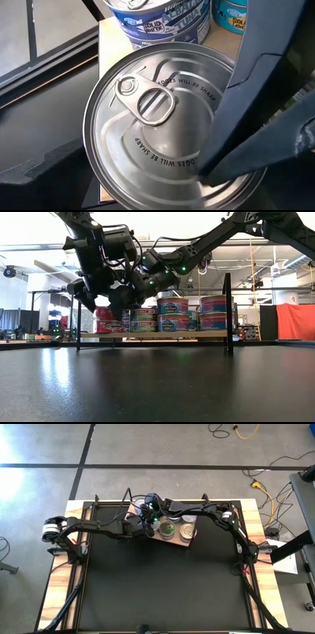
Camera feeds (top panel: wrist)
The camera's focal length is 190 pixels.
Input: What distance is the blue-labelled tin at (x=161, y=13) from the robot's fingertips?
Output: around 0.095 m
